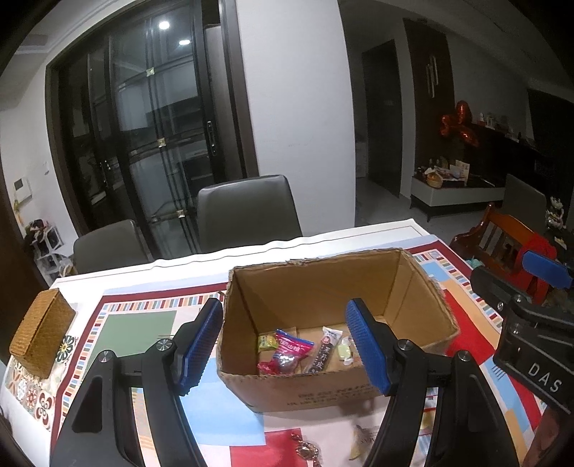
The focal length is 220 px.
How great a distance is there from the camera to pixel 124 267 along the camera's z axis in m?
0.647

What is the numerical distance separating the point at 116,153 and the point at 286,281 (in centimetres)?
154.7

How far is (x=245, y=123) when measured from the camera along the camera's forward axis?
1071 millimetres

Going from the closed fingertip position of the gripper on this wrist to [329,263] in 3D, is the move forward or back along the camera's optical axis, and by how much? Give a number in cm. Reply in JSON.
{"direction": "forward", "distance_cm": 14.5}

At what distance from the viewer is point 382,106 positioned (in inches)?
94.57

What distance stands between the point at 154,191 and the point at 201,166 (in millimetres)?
394

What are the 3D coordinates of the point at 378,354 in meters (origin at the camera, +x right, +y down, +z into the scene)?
(0.036, 0.042, 0.072)

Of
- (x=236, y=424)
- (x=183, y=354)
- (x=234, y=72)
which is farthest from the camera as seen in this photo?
(x=234, y=72)

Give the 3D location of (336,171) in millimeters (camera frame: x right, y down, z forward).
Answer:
(319, -443, 1278)

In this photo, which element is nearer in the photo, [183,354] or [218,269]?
[183,354]

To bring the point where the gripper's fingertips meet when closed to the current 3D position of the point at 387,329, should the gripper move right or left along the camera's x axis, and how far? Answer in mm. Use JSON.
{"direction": "right", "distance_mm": 45}

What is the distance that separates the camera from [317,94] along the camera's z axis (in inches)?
40.03

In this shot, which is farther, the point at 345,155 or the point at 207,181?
the point at 207,181

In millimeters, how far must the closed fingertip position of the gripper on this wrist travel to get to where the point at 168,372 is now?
82

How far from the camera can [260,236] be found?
84.6cm

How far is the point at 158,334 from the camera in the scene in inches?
14.43

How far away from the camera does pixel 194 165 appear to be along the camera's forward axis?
4.140ft

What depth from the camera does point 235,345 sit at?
225 mm

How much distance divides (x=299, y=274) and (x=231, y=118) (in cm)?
118.6

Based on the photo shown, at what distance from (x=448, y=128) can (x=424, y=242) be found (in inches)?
86.69

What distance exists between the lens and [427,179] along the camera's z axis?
6.041ft

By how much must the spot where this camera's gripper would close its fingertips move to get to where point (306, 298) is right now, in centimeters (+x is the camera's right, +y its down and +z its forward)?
(3.2, 4.2, 17.7)

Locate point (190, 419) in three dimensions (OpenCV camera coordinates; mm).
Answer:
(-137, 255, 224)

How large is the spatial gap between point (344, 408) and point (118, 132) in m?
1.732

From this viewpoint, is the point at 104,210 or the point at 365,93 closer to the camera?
the point at 104,210

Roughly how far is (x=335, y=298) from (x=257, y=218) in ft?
1.906

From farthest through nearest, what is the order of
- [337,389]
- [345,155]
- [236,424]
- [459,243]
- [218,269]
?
[345,155]
[459,243]
[218,269]
[236,424]
[337,389]
